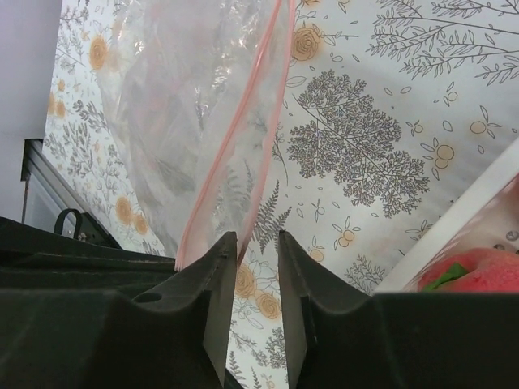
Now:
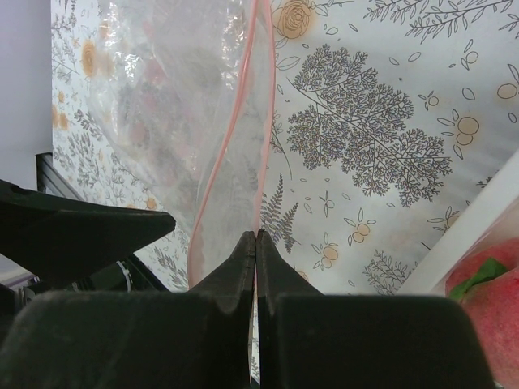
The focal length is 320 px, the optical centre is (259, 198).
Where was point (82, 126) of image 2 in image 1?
[80, 116]
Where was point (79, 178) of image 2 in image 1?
[70, 167]
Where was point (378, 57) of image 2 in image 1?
[375, 87]
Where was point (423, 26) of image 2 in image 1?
[415, 65]
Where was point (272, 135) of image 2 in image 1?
[274, 144]
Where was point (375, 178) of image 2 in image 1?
[363, 190]
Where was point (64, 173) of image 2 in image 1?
[54, 160]
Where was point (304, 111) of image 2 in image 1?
[305, 125]
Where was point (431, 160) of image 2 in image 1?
[412, 179]
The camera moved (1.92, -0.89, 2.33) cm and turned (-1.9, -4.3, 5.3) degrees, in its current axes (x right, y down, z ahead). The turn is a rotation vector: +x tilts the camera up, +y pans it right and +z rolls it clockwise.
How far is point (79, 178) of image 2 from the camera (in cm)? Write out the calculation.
Match in image 1: (70, 167)
Lens distortion: small
With the camera's turn undone = (70, 167) rotated by (1.9, 4.3, -5.3) degrees = (98, 174)
Parallax in x = 98 - 79 = 19 px
Pixels from centre = 98 - 259 = -161 px
Depth = (focal length · move right - pixels from centre · move ahead) / parallax = (320 · 1.92 - (-161) · 2.33) / 19 = (614.4 - (-375.13)) / 19 = 989.53 / 19 = 52.1 cm
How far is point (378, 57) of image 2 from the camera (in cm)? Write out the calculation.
Match in image 1: (375, 87)
Lens distortion: small
With the camera's turn undone = (375, 87) rotated by (1.9, 4.3, -5.3) degrees = (393, 60)
Parallax in x = 393 - 378 = 15 px
Pixels from centre = 393 - 259 = 134 px
Depth = (focal length · move right - pixels from centre · move ahead) / parallax = (320 · 1.92 - 134 · 2.33) / 15 = (614.4 - 312.22) / 15 = 302.18 / 15 = 20.1 cm
